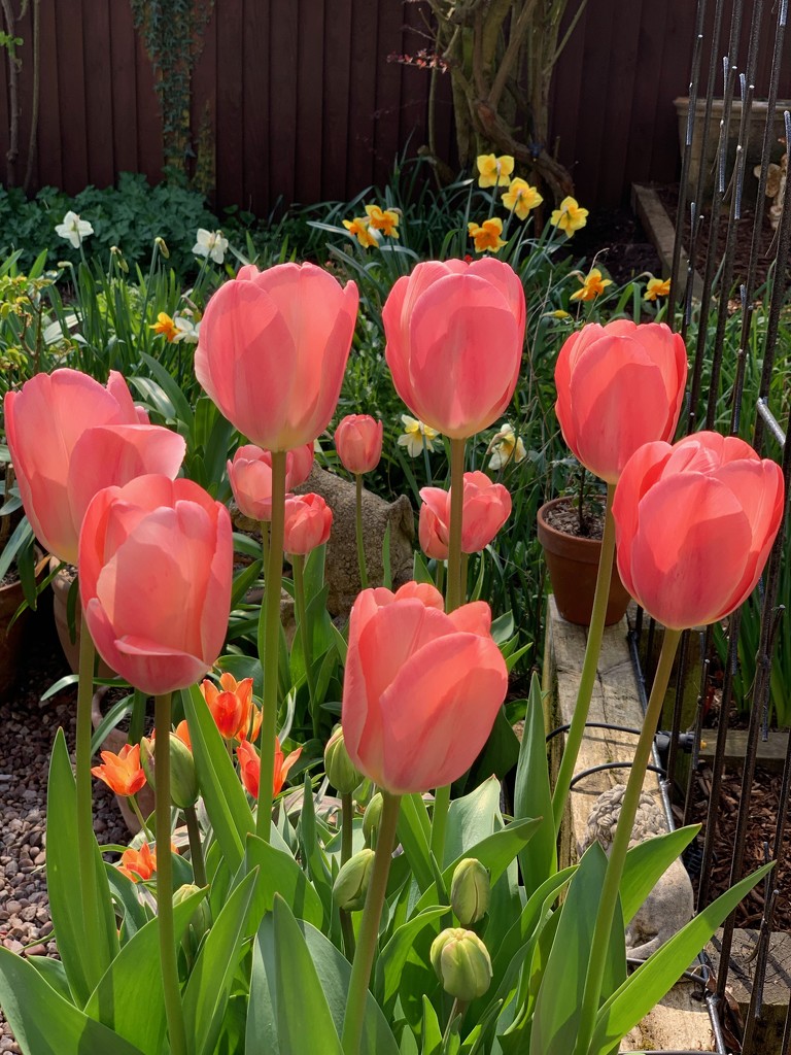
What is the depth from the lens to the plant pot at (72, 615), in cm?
285.4
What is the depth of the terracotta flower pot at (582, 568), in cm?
227.1
